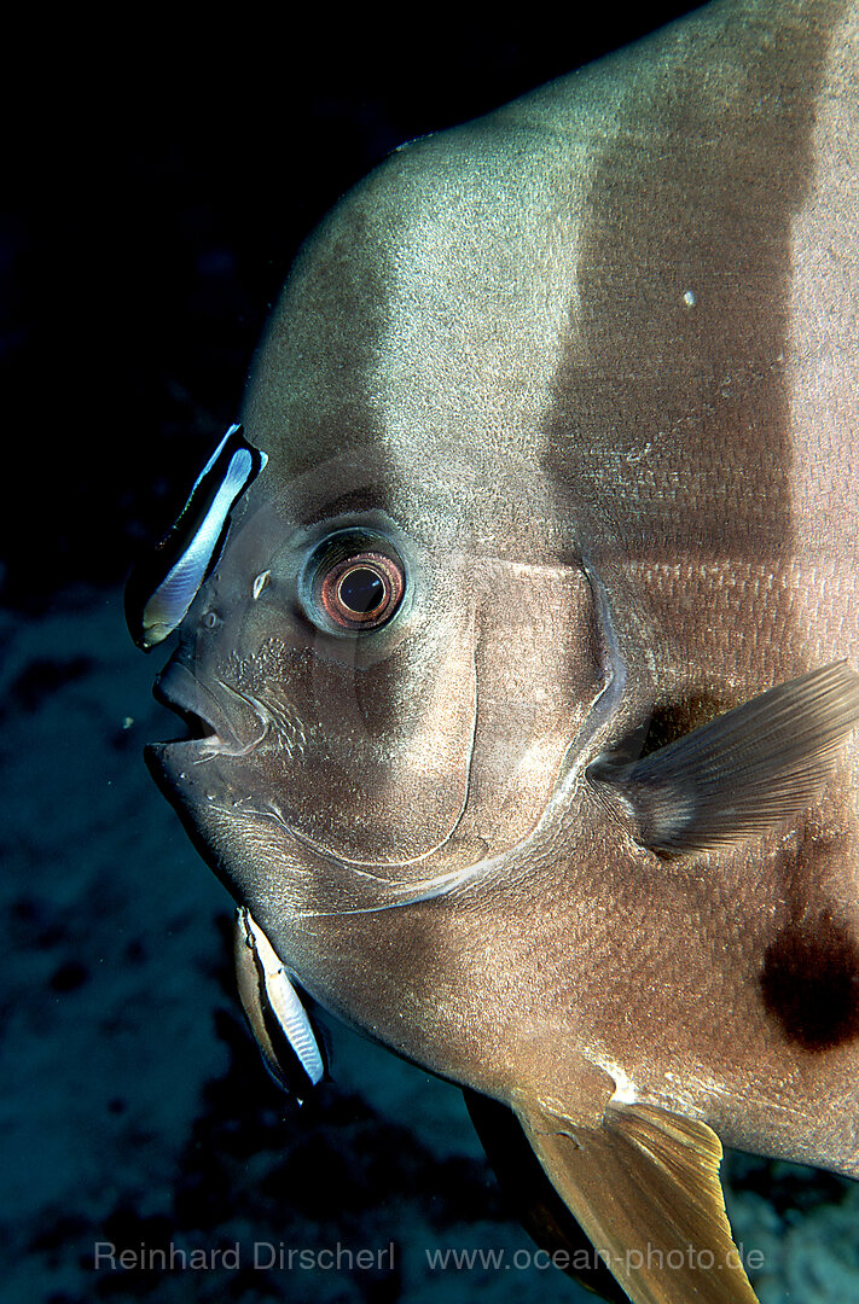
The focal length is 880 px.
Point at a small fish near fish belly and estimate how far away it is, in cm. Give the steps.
Pixel: (274, 1011)
Endpoints: (238, 912), (306, 1094)
Size in pixels = √((306 − 238)² + (1094 − 912)²) = 194 px
True size ≈ 5.0 cm
Depth = focal length × true size ÷ size in pixels = 880 × 5.0 ÷ 194 = 22.7 cm
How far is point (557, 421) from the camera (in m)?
0.21
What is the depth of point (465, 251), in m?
0.22
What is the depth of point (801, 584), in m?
0.21
